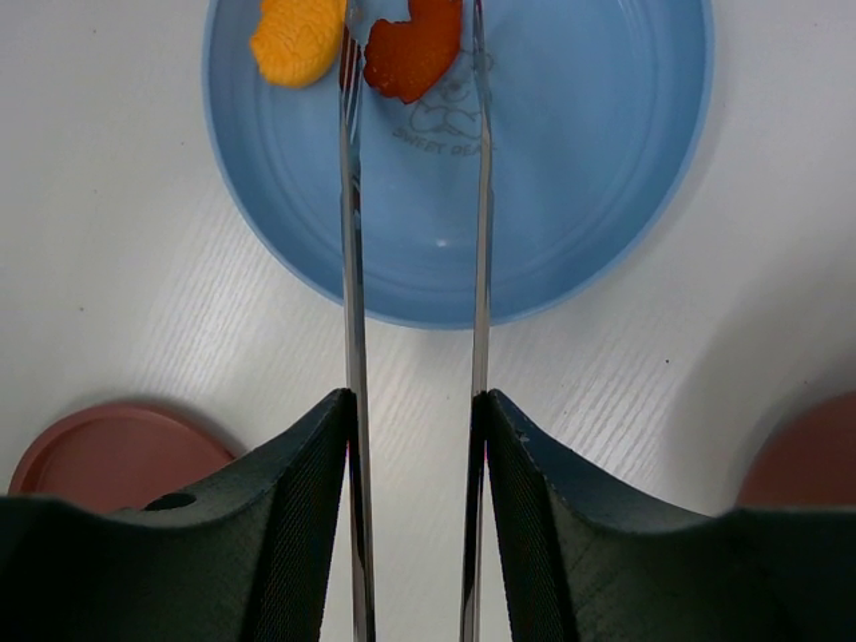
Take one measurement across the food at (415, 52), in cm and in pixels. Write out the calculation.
True size ≈ 3.8 cm
Endpoints: (365, 52), (458, 52)
Size in pixels = 458 − 365 = 93 px
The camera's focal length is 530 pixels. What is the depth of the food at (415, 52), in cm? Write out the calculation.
Depth = focal length × true size ÷ size in pixels = 530 × 3.8 ÷ 93 = 21.7 cm
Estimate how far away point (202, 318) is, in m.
0.254
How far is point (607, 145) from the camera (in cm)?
22.0
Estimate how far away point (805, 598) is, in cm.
3.1
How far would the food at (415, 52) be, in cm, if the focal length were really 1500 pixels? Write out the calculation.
Depth = focal length × true size ÷ size in pixels = 1500 × 3.8 ÷ 93 = 61.3 cm
